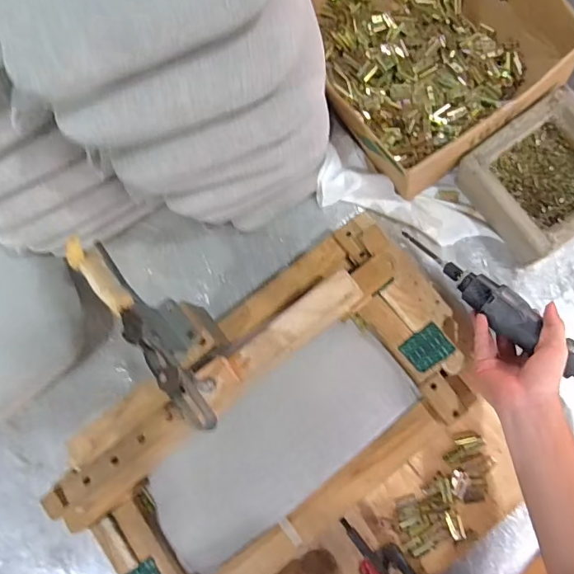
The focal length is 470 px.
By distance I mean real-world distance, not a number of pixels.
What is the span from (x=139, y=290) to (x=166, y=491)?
0.925ft

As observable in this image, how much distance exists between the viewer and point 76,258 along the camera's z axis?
538mm

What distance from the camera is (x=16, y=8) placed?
31.4 cm

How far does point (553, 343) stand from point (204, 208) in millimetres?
408

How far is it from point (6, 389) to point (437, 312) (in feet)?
2.068

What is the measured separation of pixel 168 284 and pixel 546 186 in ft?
1.834

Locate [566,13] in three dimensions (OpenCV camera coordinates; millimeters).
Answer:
(345, -335, 545)

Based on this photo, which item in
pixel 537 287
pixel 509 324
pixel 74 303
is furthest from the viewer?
pixel 74 303

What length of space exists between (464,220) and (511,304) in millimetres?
151

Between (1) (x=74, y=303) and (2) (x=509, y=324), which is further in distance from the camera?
(1) (x=74, y=303)

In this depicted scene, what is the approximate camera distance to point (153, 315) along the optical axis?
595 mm

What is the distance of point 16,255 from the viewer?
701mm

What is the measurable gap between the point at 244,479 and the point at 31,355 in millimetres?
365

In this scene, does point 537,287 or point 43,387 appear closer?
point 537,287

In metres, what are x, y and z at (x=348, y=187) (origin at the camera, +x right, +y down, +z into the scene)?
(0.090, -0.137, 0.655)

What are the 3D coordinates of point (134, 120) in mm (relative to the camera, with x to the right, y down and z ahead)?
(-104, -116, 354)

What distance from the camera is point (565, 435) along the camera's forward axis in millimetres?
426

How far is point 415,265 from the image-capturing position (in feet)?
2.089

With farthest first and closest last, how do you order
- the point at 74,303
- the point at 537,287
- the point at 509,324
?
1. the point at 74,303
2. the point at 537,287
3. the point at 509,324

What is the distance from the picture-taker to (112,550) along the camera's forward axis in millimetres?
624

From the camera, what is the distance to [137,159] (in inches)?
15.53

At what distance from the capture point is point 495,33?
65.8cm

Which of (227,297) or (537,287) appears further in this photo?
(227,297)
